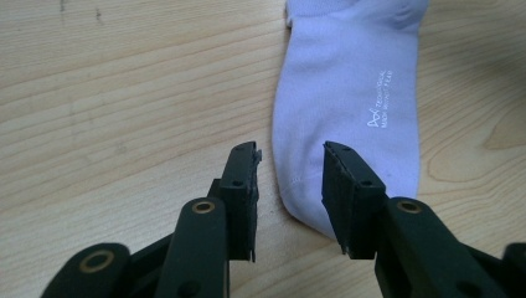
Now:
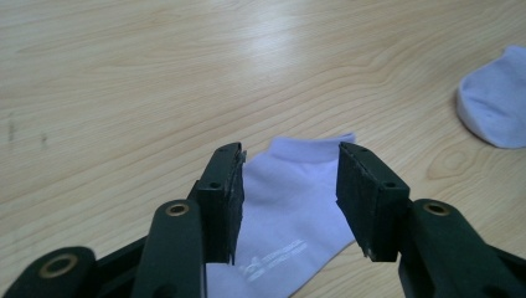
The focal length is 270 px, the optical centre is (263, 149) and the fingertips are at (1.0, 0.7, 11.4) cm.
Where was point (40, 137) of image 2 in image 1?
[94, 11]
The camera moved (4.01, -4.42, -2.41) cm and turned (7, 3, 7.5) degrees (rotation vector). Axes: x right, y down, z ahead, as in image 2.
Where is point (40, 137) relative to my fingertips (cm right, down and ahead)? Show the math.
Same point in image 1: (94, 11)
Lens distortion: small
Without the rotation = (94, 11) rotated by (-7, -3, -7.5) degrees = (68, 69)
Parallax in y = 69 - 137 = -68 px
Pixels from centre = 69 - 149 = -80 px
Depth = (focal length * move down - pixels from centre * move ahead) / parallax = (270 * (-4.42) - (-80) * (-2.41)) / (-68) = (-1193.4 - 192.8) / (-68) = -1386.2 / (-68) = 20.4 cm
Right of the camera ~ -17.1 cm
Down from the camera ~ -0.9 cm
From the fingertips = (right, down, depth) - fingertips = (-17.1, -0.9, 20.4) - (1.0, 0.7, 11.4) = (-18.1, -1.6, 9.0) cm
Between the fingers? no
